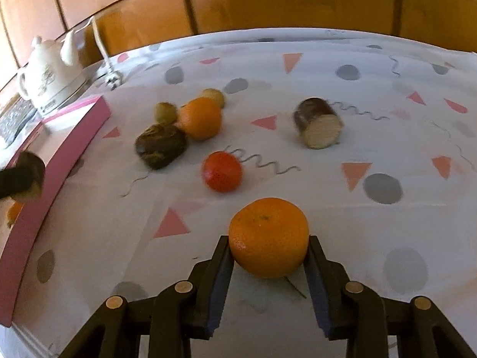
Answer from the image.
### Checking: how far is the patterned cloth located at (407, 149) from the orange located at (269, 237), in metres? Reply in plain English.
The real-world distance between the patterned cloth located at (407, 149) and the orange located at (269, 237) is approximately 0.151 metres.

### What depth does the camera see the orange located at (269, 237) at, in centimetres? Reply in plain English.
From the viewpoint of this photo, the orange located at (269, 237) is 10.0 centimetres away.

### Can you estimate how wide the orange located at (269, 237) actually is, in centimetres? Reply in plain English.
To fit around the orange located at (269, 237), the fingers should spread 3.7 centimetres.

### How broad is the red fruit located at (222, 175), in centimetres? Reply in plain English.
The span of the red fruit located at (222, 175) from edge to edge is 2.8 centimetres.

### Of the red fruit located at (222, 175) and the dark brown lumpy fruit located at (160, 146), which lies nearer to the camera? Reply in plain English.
Of the red fruit located at (222, 175) and the dark brown lumpy fruit located at (160, 146), the camera is closer to the red fruit.

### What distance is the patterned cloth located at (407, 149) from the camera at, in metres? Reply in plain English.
The distance between the lens and the patterned cloth located at (407, 149) is 0.177 metres.

